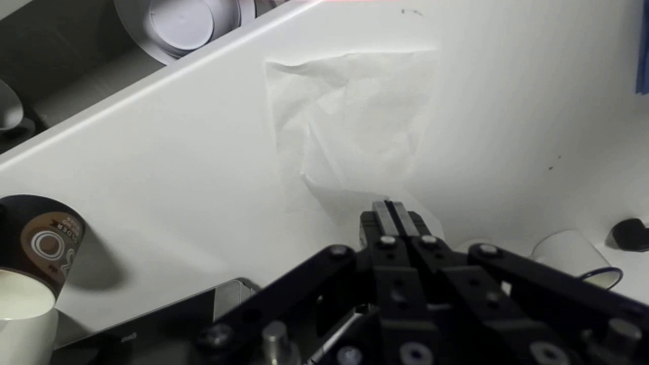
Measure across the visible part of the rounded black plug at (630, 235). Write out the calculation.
True span ≈ 5.0 cm
Edges: (630, 219), (630, 250)
Span in pixels = 250 - 219 = 31 px
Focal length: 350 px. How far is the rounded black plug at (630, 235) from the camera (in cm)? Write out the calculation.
Distance = focal length · true span / span in pixels = 350 · 5.0 / 31 = 56.5 cm
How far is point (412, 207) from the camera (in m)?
0.455
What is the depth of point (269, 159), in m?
0.367
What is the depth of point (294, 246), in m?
0.473
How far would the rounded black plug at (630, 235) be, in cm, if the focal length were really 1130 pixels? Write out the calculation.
Distance = focal length · true span / span in pixels = 1130 · 5.0 / 31 = 182.3 cm
